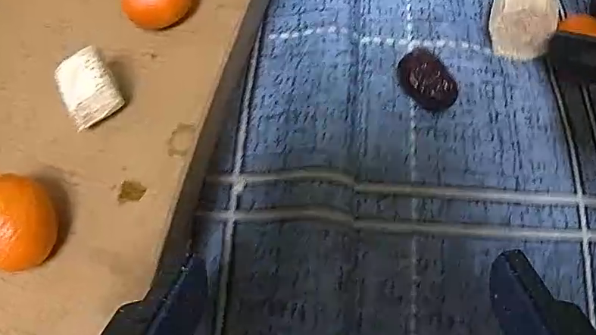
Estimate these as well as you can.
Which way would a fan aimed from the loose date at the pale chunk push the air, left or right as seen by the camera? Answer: right
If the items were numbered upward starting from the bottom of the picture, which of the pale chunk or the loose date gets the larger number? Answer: the pale chunk
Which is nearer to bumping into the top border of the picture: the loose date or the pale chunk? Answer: the pale chunk
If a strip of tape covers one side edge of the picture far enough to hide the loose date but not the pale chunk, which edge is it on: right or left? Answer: left
